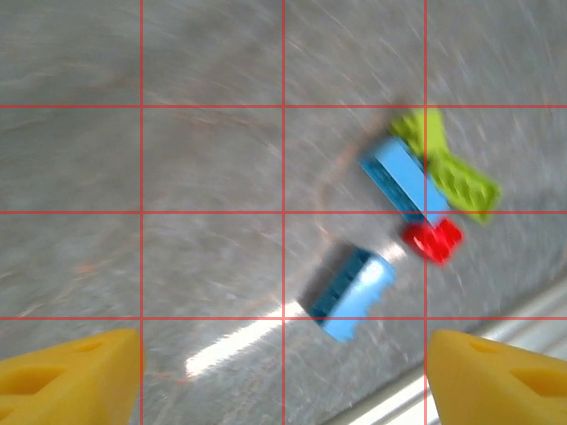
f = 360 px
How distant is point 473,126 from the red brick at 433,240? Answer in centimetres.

Approximately 10.5 cm

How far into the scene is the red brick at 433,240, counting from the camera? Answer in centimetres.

Approximately 26.5 cm

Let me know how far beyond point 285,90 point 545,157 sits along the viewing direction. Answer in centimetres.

Approximately 5.5 cm

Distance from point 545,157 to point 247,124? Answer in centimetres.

Approximately 26.1 cm

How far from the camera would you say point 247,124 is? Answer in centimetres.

Approximately 24.8 cm

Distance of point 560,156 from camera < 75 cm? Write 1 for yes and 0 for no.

1

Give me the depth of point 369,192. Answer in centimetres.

Approximately 27.2 cm

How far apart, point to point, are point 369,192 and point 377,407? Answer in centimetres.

Approximately 17.0 cm

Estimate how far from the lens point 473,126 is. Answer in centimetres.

Approximately 29.0 cm

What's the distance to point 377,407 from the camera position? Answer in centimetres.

Approximately 27.9 cm

